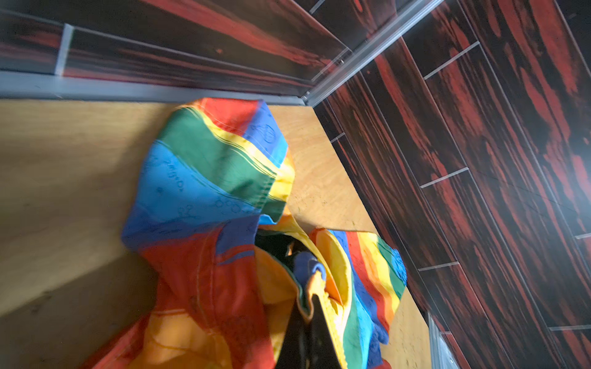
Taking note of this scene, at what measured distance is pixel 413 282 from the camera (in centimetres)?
64.6

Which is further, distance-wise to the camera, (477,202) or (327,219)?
(477,202)

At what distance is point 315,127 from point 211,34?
355 millimetres

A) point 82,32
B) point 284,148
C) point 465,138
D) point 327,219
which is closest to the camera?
point 82,32

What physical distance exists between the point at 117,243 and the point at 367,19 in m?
0.48

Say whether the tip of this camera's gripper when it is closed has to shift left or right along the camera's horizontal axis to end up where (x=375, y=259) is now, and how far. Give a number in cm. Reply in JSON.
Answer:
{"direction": "right", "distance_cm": 14.9}

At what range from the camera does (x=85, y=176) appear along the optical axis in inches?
6.31

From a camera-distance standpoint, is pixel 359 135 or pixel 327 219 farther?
pixel 359 135

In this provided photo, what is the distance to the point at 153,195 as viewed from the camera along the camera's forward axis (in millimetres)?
180

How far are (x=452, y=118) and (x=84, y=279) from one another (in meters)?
0.64

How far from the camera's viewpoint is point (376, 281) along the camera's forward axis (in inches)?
15.57

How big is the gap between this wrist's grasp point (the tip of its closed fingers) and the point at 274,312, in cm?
1.8

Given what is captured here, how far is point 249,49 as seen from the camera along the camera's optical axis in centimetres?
26.9

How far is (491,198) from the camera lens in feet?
1.63

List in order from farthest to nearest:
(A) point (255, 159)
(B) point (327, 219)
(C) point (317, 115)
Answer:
(C) point (317, 115) → (B) point (327, 219) → (A) point (255, 159)

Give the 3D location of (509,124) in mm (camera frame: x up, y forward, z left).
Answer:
(125, 444, -450)

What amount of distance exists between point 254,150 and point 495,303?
0.75m

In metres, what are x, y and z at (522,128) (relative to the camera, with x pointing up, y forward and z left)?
(0.114, 0.437, -0.472)

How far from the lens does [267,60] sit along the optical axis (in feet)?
1.04

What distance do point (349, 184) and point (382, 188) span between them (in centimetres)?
10.8

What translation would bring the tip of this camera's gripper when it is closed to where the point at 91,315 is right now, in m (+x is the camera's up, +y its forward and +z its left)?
(-0.029, 0.040, 0.138)

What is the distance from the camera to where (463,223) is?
0.54 metres

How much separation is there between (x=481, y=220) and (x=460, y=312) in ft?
0.94

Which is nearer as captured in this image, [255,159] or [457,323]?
[255,159]

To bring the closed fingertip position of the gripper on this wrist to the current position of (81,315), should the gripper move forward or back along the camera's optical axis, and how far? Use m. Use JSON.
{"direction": "forward", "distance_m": 0.036}

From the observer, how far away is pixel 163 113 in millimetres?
231

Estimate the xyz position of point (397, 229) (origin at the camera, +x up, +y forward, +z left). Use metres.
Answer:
(-0.123, 0.616, -0.289)
